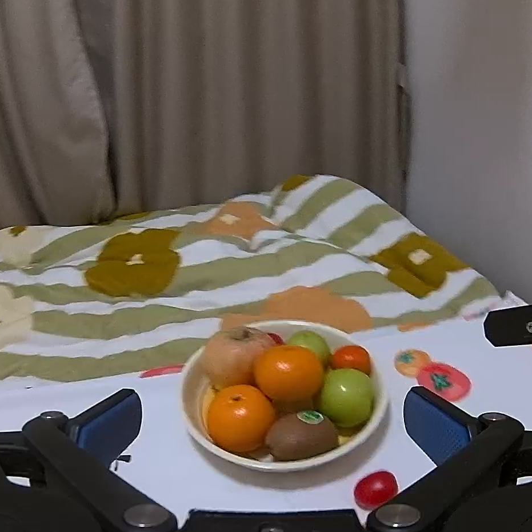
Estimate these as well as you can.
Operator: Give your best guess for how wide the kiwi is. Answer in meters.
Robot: 0.039
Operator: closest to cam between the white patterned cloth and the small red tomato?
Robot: small red tomato
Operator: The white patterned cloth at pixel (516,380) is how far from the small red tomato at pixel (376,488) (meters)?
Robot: 0.228
